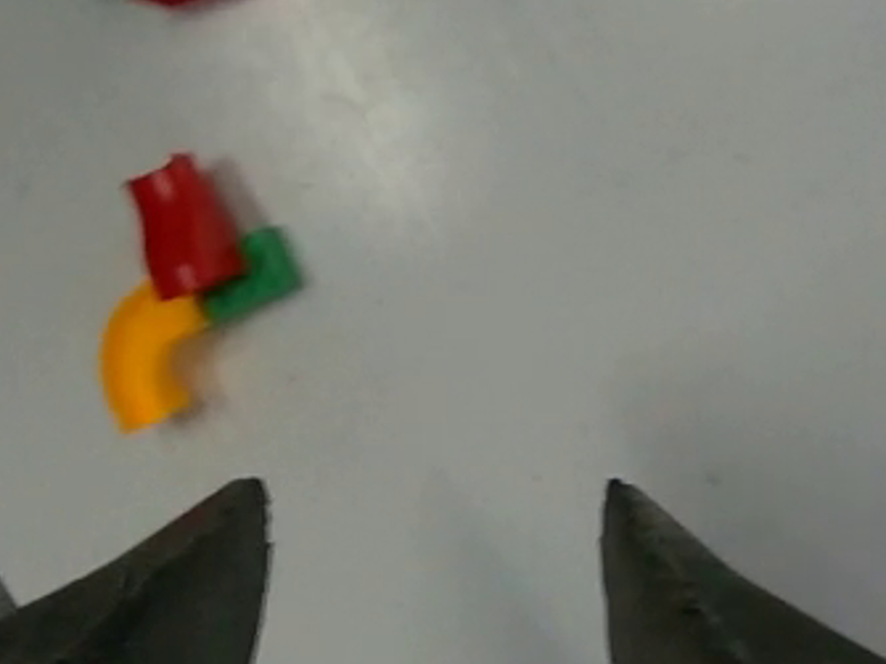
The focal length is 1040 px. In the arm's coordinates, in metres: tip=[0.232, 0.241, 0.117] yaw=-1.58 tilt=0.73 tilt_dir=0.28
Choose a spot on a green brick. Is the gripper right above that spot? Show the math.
Green brick: pixel (273, 273)
Going straight down, the gripper lands at: (562, 374)
Offset right in the image ≈ -0.071 m
Offset up in the image ≈ 0.023 m
Image right, in the arm's axes = (cos(yaw), sin(yaw)) = (cos(-1.58), sin(-1.58)) = (-0.009, -1.000)
Image up, in the arm's axes = (-sin(yaw), cos(yaw)) = (1.000, -0.009)
Move = offset right × image right + offset up × image up = -0.071 × (-0.009, -1.000) + 0.023 × (1.000, -0.009) = (0.024, 0.071) m
Target = tip + move = (0.232, 0.241) + (0.024, 0.071) = (0.256, 0.312) m
Length of the move = √(0.024² + 0.071²) = 0.075 m
Lined up (within 0.02 m)? 0.075 ≥ 0.02, so no
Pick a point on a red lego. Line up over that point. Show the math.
Red lego: pixel (191, 247)
Going straight down, the gripper lands at: (562, 374)
Offset right in the image ≈ -0.085 m
Offset up in the image ≈ 0.031 m
Image right, in the arm's axes = (cos(yaw), sin(yaw)) = (cos(-1.58), sin(-1.58)) = (-0.009, -1.000)
Image up, in the arm's axes = (-sin(yaw), cos(yaw)) = (1.000, -0.009)
Move = offset right × image right + offset up × image up = -0.085 × (-0.009, -1.000) + 0.031 × (1.000, -0.009) = (0.032, 0.085) m
Target = tip + move = (0.232, 0.241) + (0.032, 0.085) = (0.264, 0.326) m
Length of the move = √(0.032² + 0.085²) = 0.091 m
Lined up to begin with (within 0.02 m)? 0.091 ≥ 0.02, so no
